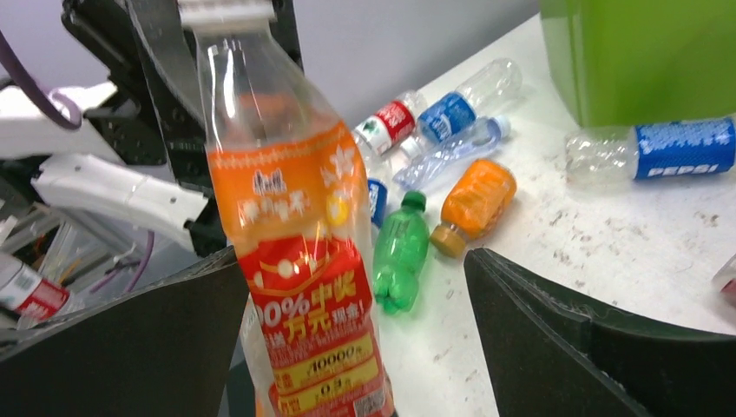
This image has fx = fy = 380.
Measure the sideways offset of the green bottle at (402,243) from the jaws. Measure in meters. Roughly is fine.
Right 0.05 meters.
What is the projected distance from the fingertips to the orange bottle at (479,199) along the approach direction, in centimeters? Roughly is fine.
20 centimeters.
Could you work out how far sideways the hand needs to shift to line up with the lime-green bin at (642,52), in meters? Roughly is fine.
Right 0.29 meters.
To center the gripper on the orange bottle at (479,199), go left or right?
Right.
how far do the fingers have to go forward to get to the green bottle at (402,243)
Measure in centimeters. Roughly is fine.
16 centimeters.
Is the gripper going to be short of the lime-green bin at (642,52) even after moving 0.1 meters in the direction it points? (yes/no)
Yes.
